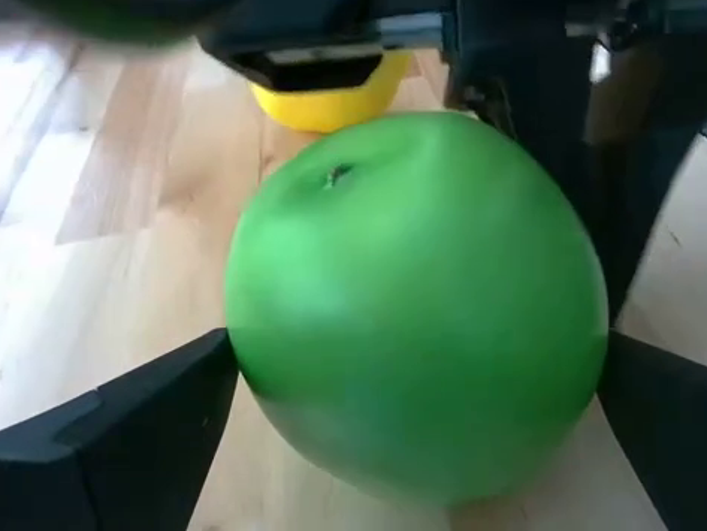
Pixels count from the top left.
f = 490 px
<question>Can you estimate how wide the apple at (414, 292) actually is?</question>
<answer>My estimate is 0.070 m.</answer>
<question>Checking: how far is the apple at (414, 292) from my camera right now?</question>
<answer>That's 0.075 m.</answer>
